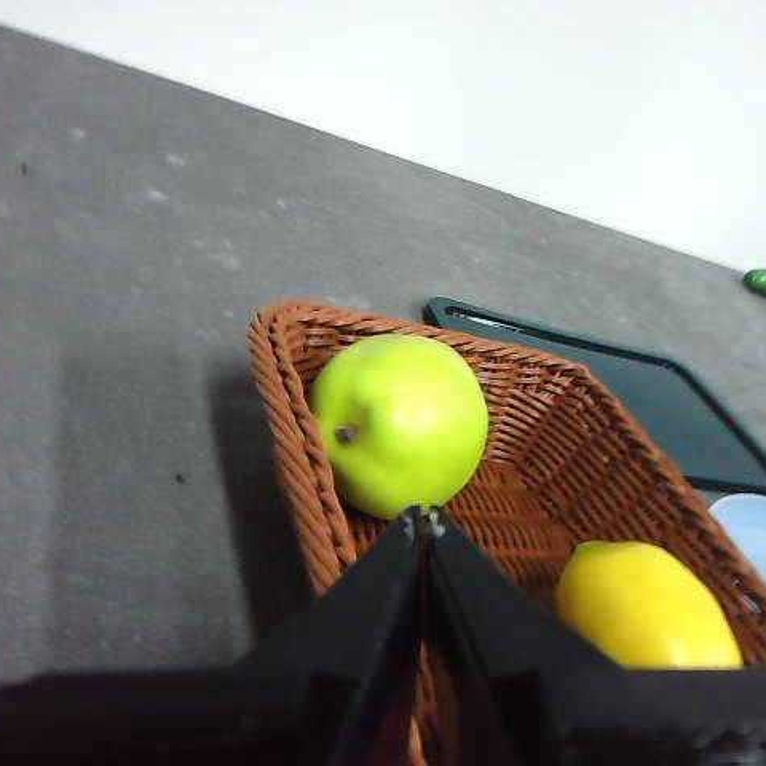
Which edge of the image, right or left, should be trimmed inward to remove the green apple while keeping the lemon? left
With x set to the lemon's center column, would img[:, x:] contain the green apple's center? no
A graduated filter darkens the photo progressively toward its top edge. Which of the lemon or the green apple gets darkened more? the green apple
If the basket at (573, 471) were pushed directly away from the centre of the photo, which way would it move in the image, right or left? right
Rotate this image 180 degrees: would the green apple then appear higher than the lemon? no
